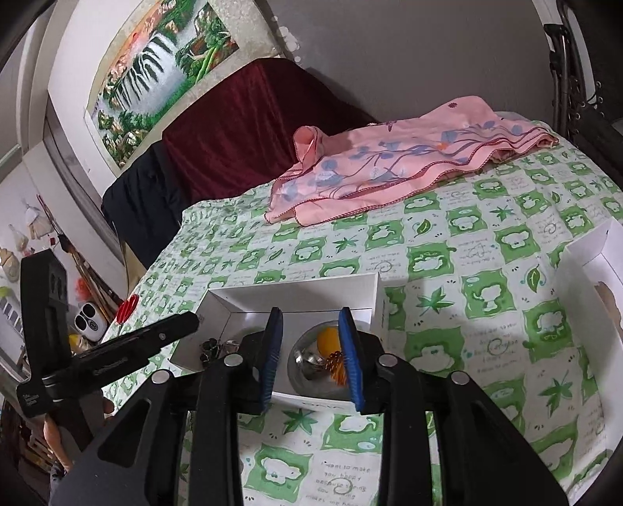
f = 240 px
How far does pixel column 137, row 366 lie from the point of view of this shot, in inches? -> It's about 4.2 in away.
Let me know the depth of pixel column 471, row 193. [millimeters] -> About 238 mm from the camera.
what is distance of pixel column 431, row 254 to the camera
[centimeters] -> It's roughly 20.9 cm from the lens.
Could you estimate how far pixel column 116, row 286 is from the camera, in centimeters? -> Close to 202.7 cm.
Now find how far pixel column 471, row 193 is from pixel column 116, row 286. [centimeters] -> I get 300.0 cm.
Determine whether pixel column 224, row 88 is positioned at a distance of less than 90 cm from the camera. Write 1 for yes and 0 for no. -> 1
